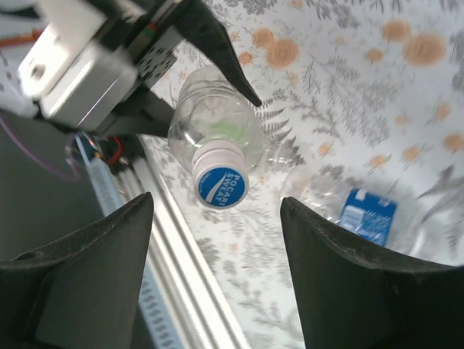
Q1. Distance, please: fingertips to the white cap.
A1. About 0.6 in.

